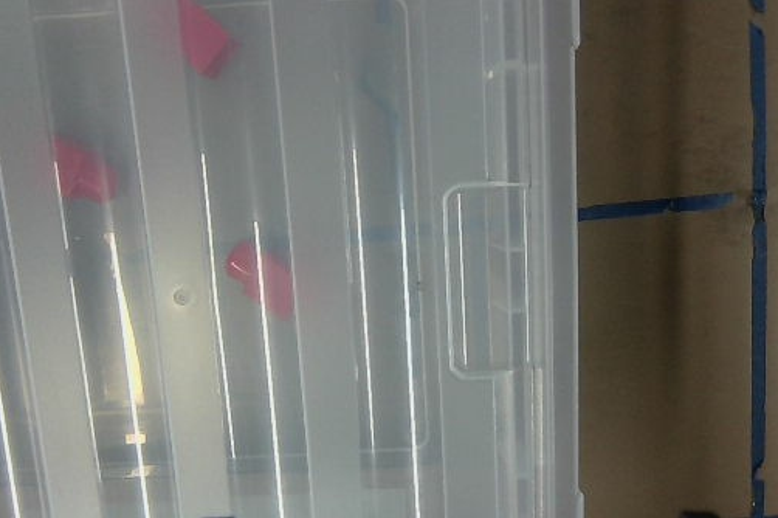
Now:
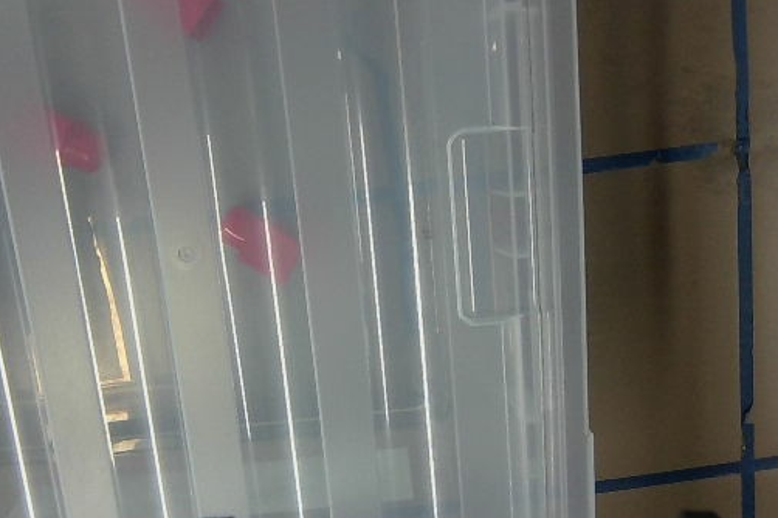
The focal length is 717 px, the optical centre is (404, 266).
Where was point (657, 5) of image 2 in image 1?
[674, 53]
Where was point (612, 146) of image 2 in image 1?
[624, 193]
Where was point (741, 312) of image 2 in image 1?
[754, 365]
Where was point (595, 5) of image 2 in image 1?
[611, 52]
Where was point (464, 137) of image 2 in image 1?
[460, 191]
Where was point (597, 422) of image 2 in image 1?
[596, 473]
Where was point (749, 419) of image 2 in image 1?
[759, 475]
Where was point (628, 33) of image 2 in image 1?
[644, 80]
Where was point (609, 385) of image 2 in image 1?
[615, 433]
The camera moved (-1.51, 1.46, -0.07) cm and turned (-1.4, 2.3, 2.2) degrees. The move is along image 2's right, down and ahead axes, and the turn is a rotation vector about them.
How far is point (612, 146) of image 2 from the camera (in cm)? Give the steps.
In image 1: (624, 193)
Lens distortion: small
With the camera's turn undone = (624, 193) rotated by (1.4, -2.3, -2.2) degrees = (590, 168)
Parallax in x = 590 - 612 = -22 px
Pixels from centre = 590 - 404 = 186 px
Depth = (focal length × move right - pixels from centre × move ahead) / parallax = (717 × (-1.51) - 186 × (-0.07)) / (-22) = (-1082.67 - (-13.02)) / (-22) = -1069.65 / (-22) = 48.6 cm
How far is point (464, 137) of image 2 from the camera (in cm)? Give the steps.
In image 1: (460, 191)
Lens distortion: small
With the camera's turn undone = (460, 191) rotated by (1.4, -2.3, -2.2) degrees = (428, 172)
Parallax in x = 428 - 464 = -36 px
Pixels from centre = 428 - 404 = 24 px
Depth = (focal length × move right - pixels from centre × move ahead) / parallax = (717 × (-1.51) - 24 × (-0.07)) / (-36) = (-1082.67 - (-1.68)) / (-36) = -1080.99 / (-36) = 30.0 cm
